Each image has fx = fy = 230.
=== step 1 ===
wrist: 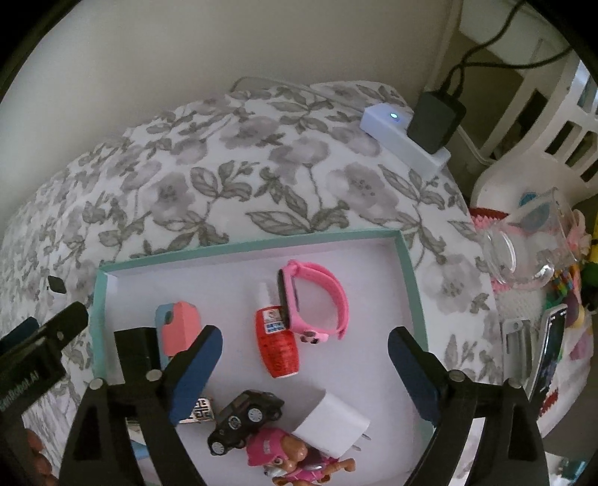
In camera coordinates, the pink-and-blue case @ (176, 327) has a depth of one hundred fifty-seven millimetres.
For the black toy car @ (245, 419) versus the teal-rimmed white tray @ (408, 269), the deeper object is the teal-rimmed white tray.
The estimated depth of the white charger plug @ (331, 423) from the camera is one hundred twenty-nine millimetres.
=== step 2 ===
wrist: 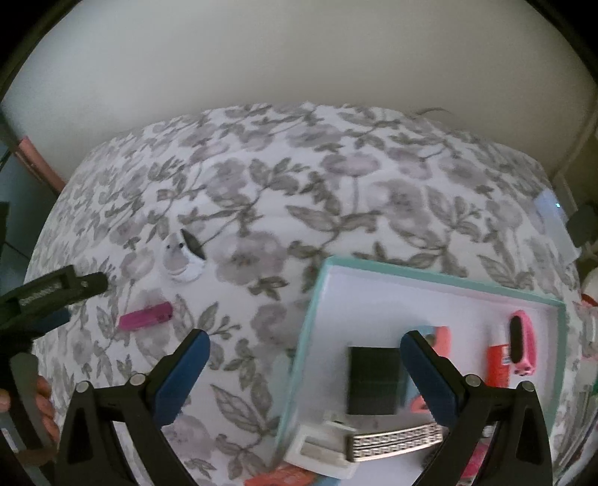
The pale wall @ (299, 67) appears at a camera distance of two hundred eighty-eight millimetres.
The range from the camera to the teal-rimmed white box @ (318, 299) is one hundred seventy-one millimetres.
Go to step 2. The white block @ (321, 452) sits one hundred twenty millimetres from the camera.
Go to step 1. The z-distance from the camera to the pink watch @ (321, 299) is one hundred eighty-three millimetres.
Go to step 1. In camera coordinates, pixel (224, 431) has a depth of one hundred twenty-three millimetres.
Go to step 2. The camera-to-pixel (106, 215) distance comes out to two hundred eighty-five millimetres.
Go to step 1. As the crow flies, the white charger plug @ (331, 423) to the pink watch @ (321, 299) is ninety-six millimetres.
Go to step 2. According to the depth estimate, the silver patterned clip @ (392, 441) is one hundred thirteen millimetres from the camera.
